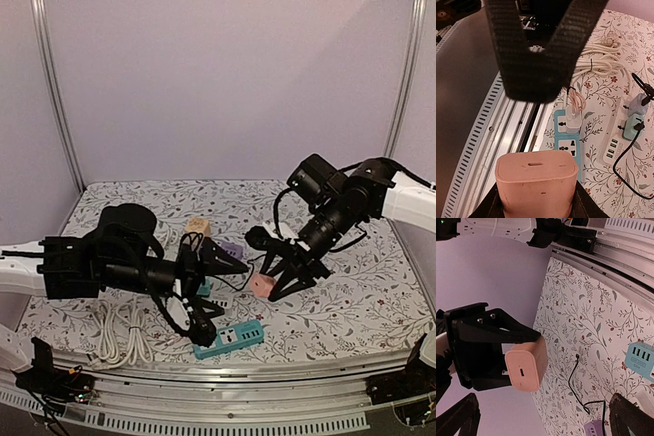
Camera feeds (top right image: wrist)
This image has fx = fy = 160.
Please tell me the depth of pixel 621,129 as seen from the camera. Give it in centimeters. Around 29.0 cm
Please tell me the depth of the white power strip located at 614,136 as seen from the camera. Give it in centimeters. Around 28.7 cm
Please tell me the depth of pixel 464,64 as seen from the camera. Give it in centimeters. Around 43.7 cm
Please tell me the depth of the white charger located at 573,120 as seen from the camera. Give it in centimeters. Around 26.3 cm
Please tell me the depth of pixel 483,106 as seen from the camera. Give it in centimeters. Around 36.9 cm
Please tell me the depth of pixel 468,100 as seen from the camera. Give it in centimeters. Around 38.1 cm
